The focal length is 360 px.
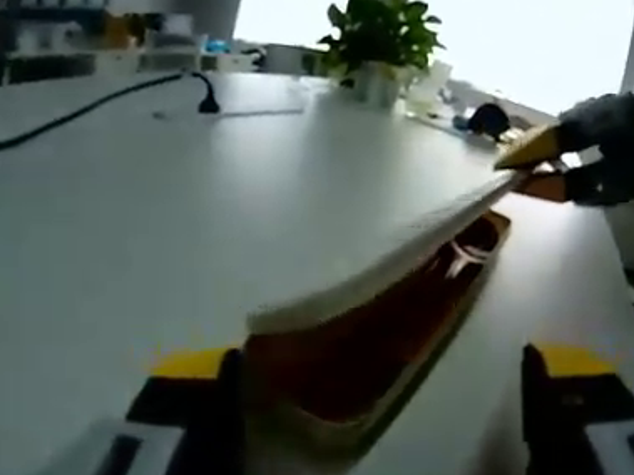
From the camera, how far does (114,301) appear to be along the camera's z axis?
150 millimetres

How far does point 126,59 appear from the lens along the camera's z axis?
86.13 inches

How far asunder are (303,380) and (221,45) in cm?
351.4

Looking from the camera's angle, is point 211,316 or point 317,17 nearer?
point 211,316

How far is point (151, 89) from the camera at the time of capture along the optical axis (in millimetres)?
653

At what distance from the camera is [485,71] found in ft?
6.994

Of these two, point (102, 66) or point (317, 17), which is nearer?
point (102, 66)

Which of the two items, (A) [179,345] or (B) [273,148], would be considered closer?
(A) [179,345]

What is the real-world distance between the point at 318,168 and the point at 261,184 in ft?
0.287

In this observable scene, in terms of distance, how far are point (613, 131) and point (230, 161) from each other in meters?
0.337

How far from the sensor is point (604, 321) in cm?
18.0

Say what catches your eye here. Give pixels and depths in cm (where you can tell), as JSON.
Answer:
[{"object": "black cable", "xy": [20, 137]}, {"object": "potted plant", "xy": [378, 51], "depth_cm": 93.9}, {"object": "white counter", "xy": [91, 234], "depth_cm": 18.8}]

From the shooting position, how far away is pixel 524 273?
0.232m

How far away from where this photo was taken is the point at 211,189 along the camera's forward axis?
27.8 centimetres

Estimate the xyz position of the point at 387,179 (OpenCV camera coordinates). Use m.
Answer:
(0.077, -0.063, 0.376)

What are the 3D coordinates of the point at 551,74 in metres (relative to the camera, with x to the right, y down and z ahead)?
(1.576, -1.107, 1.813)

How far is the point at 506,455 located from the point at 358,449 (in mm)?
58

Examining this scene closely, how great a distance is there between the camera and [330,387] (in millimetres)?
127
